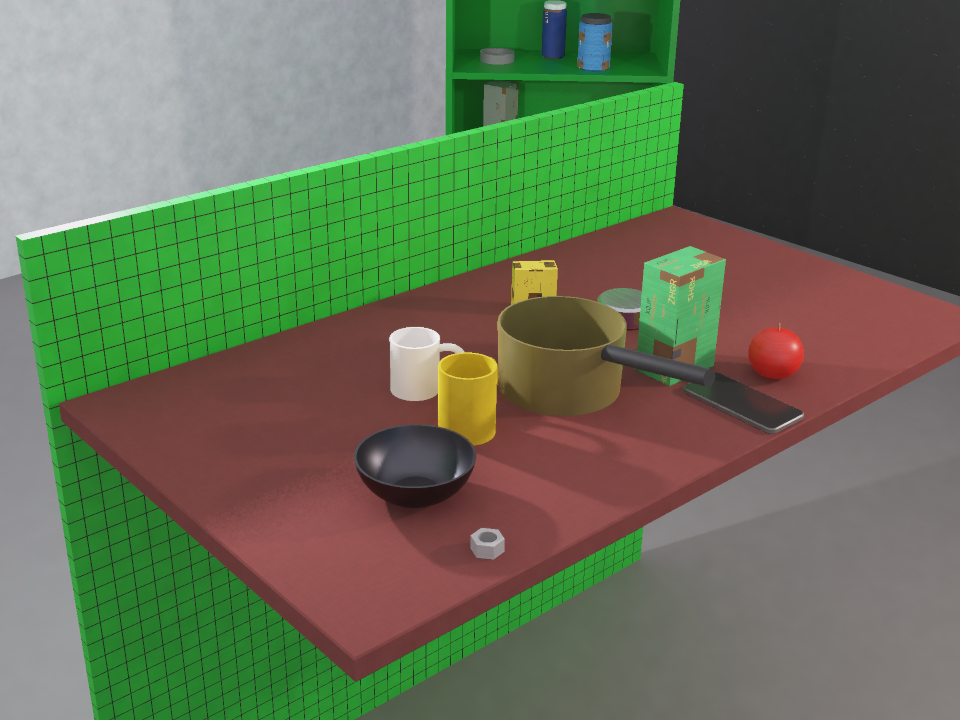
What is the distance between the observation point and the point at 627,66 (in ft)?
10.936

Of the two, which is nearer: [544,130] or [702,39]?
[544,130]

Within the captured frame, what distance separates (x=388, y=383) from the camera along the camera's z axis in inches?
66.17

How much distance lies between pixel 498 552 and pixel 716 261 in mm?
557

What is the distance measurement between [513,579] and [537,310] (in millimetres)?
509

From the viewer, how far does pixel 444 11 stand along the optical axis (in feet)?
16.364

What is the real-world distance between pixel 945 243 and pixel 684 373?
284.7cm

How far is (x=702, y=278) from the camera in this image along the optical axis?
1.648m

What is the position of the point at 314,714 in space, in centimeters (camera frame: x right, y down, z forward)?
(-29.1, 62.3, 218.6)

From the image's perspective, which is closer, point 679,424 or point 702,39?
point 679,424

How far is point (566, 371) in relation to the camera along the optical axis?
5.178 feet

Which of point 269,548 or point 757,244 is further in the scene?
point 757,244

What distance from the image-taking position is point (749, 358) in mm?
1707

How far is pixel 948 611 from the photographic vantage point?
257.1 centimetres

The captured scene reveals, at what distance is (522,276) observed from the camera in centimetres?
185.1

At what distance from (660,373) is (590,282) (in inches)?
20.15

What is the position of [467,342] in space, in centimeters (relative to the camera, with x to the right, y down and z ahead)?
(-1.8, -2.5, 179.7)
